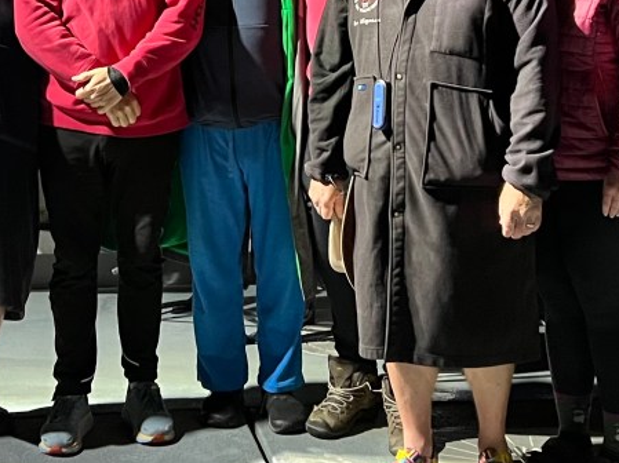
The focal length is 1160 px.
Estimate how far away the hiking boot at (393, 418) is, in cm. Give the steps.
Edges: (387, 372), (397, 452)
Real size ≈ 21.7 cm
Size in the image = √((397 − 387)² + (452 − 372)²) = 81 px
Depth = focal length × real size ÷ size in the image = 1160 × 21.7 ÷ 81 = 310.8 cm
